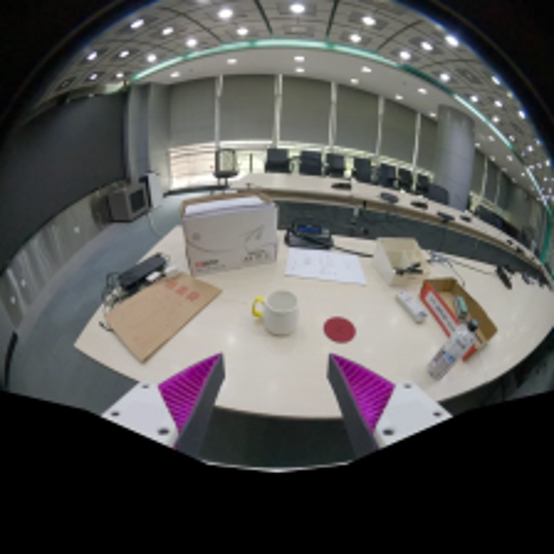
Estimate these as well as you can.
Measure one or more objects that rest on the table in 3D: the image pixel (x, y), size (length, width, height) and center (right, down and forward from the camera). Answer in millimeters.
1. white mug: [280, 312], [105, 97, 86], [-2, 91, 540] mm

